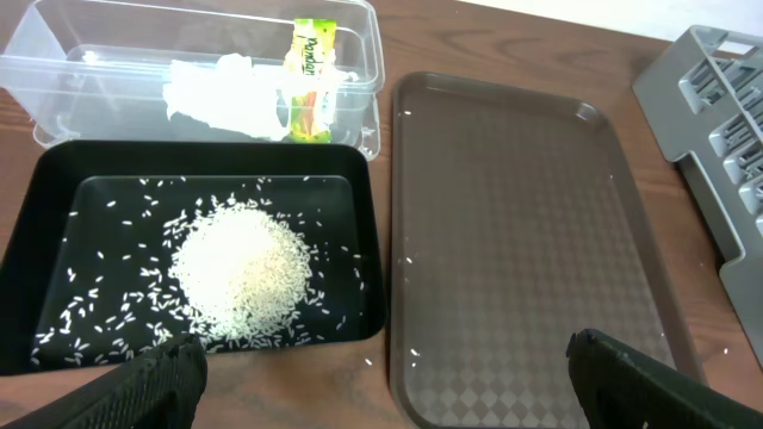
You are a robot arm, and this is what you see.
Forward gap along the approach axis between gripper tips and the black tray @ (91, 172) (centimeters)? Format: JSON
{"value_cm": 25.9}
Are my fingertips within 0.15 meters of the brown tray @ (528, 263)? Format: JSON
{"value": false}
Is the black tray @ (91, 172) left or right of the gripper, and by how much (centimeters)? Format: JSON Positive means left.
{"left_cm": 26.7}
